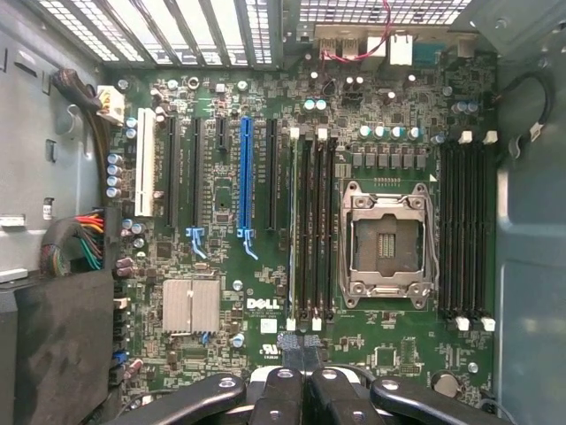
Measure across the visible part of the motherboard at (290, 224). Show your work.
Actual size ≈ 30.3 cm
Endpoints: (124, 222), (493, 228)
Size in the image = √((493 - 124)² + (228 - 222)²) = 369 px
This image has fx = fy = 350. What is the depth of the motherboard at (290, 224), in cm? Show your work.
Distance from the camera = focal length · actual size / size in the image = 350 · 30.3 / 369 = 28.7 cm
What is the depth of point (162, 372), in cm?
28.5
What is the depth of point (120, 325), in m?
0.282
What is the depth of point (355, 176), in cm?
28.8
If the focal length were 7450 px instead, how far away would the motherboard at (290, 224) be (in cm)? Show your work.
Distance from the camera = focal length · actual size / size in the image = 7450 · 30.3 / 369 = 611.7 cm
